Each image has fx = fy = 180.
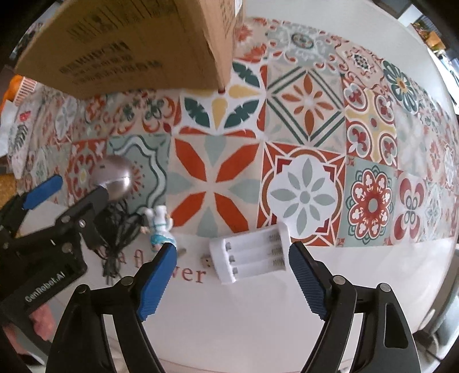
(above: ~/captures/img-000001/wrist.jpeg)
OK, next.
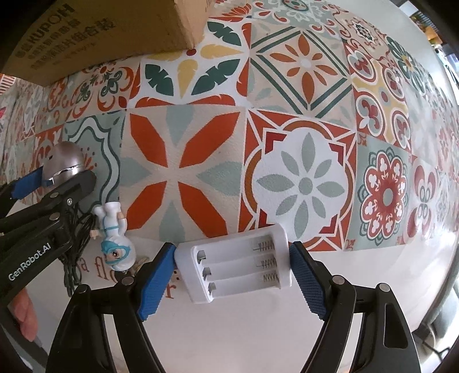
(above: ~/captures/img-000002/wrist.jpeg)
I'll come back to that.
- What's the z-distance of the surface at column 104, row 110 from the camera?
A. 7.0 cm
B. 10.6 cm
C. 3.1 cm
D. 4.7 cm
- B
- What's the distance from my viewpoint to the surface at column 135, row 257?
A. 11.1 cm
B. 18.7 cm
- A
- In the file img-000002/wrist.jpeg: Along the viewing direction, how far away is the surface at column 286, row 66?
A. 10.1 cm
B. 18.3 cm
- A
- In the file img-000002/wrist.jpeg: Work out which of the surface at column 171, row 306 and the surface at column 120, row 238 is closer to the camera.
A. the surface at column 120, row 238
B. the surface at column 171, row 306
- A
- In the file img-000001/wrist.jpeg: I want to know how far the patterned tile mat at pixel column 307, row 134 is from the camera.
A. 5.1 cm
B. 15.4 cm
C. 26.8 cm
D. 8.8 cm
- B
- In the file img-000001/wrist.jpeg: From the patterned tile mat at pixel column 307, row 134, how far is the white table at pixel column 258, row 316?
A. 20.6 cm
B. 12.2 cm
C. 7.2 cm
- A
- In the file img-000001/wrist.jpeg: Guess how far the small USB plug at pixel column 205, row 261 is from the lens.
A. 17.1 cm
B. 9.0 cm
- A
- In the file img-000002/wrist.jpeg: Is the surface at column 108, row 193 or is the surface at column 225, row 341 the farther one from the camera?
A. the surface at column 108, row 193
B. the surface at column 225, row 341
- B
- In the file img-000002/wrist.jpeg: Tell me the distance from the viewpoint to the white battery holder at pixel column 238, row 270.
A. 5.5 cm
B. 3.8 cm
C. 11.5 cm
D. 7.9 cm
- C
